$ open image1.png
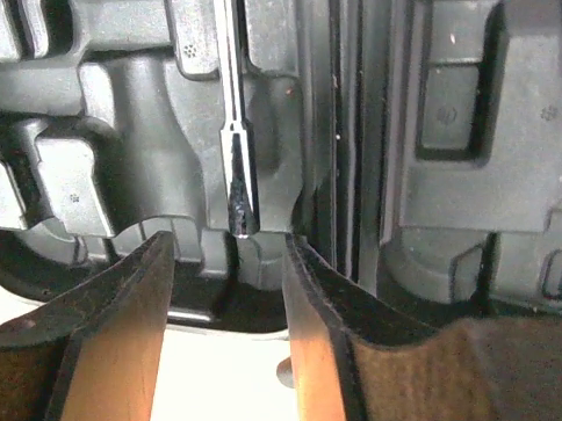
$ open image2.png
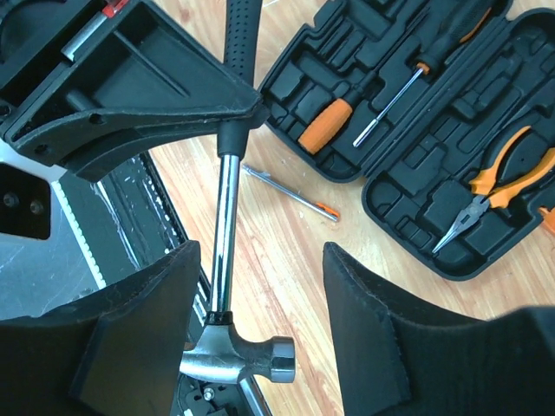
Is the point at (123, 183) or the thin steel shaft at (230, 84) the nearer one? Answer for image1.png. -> thin steel shaft at (230, 84)
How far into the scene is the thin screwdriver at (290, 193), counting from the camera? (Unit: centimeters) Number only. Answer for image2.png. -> 38.5
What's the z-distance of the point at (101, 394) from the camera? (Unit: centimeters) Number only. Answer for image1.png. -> 7.9
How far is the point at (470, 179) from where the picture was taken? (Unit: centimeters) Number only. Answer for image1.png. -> 11.8
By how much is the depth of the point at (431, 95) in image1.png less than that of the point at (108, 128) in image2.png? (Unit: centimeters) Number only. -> 6.4
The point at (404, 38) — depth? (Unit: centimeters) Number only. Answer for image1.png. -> 10.2
